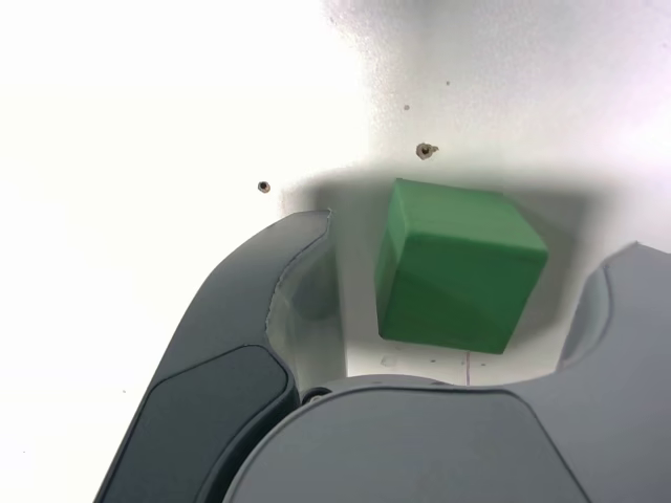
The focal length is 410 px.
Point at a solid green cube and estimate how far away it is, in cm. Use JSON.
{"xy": [461, 267], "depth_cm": 11.4}
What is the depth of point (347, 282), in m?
0.167
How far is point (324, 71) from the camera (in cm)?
12.7
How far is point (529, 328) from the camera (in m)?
0.174
